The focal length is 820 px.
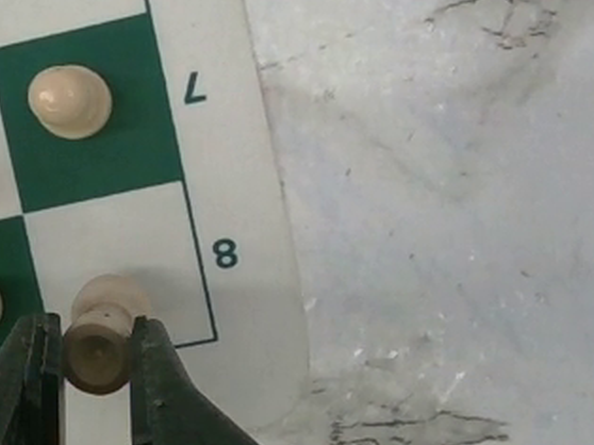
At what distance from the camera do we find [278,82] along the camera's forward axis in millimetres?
182

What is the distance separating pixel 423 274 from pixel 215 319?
47 millimetres

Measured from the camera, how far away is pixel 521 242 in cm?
19.3

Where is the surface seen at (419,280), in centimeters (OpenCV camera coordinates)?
(2.6, 1.3, 19.1)

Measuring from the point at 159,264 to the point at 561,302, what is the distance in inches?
3.52

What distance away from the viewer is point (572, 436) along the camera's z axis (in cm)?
20.0

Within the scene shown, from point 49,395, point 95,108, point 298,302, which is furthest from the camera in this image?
point 298,302

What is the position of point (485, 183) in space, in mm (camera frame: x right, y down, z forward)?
(40, -8, 191)

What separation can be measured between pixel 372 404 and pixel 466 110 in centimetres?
6.9

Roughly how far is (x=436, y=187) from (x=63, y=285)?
0.280 feet

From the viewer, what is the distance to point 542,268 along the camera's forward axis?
0.638 feet

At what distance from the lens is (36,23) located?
6.74 inches

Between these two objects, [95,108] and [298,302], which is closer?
[95,108]

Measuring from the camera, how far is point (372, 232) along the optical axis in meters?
0.188

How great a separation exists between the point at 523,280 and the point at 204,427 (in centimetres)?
11.8

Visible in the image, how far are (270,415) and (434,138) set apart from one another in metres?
0.072

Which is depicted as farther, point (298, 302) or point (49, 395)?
point (298, 302)

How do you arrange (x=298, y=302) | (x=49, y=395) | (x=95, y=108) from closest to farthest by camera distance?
(x=49, y=395)
(x=95, y=108)
(x=298, y=302)

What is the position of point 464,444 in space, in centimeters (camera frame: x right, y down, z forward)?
(3.7, 5.1, 19.7)

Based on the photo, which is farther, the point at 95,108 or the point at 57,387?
the point at 95,108

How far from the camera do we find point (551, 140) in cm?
19.1

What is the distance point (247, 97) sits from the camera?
0.180 meters

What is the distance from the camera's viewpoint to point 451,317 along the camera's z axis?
0.633 ft
